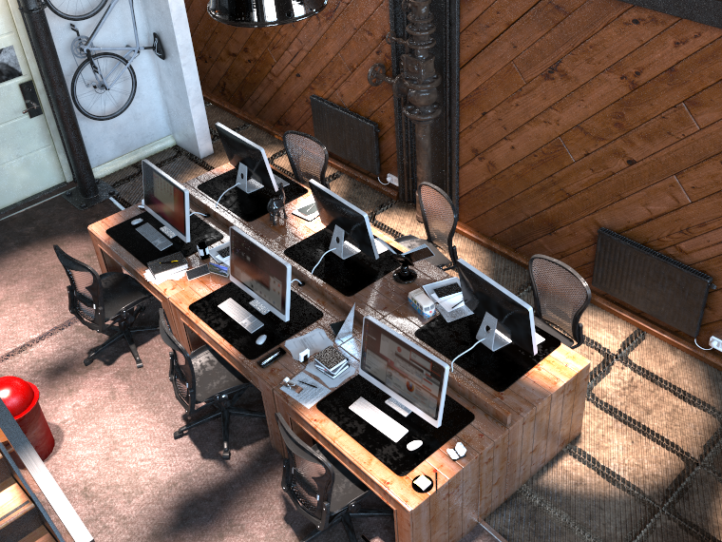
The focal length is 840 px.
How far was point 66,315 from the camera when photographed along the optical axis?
25.4ft

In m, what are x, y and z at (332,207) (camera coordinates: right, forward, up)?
(-0.22, 6.69, 0.50)

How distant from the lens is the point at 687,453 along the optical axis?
19.8ft

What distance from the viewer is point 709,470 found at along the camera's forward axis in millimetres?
5920

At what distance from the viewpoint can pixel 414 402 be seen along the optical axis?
540cm

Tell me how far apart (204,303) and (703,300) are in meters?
3.85

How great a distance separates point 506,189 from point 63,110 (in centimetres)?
450

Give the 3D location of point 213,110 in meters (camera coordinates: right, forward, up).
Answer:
(-1.86, 10.70, 2.02)

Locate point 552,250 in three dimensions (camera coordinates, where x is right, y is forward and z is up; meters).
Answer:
(1.73, 7.52, 0.18)

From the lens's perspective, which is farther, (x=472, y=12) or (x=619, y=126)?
(x=472, y=12)

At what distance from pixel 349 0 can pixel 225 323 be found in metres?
3.50

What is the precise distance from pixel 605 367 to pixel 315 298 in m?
2.41

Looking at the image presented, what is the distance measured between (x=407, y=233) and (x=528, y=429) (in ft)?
10.5

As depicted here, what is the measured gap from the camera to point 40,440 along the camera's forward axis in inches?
249

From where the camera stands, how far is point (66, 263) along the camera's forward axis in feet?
21.8

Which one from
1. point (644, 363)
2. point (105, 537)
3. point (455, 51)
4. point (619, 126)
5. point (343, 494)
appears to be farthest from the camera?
point (455, 51)

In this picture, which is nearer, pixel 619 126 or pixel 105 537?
pixel 105 537

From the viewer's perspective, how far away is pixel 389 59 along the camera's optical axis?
7.95 meters

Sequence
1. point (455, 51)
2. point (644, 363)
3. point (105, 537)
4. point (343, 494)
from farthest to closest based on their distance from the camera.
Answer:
point (455, 51), point (644, 363), point (105, 537), point (343, 494)

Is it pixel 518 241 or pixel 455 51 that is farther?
pixel 518 241

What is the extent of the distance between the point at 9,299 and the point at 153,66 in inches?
122

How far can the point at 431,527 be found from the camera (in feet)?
17.2

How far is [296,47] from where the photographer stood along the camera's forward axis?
8982mm
